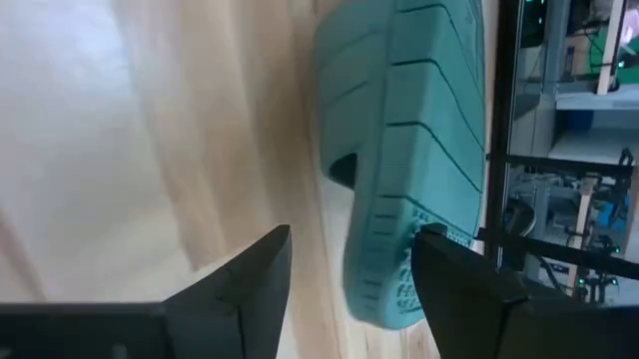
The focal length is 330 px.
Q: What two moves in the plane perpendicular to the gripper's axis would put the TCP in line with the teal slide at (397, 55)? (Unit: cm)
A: right 1.7 cm; up 5.7 cm
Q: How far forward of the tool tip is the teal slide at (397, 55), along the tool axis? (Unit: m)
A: 0.027 m
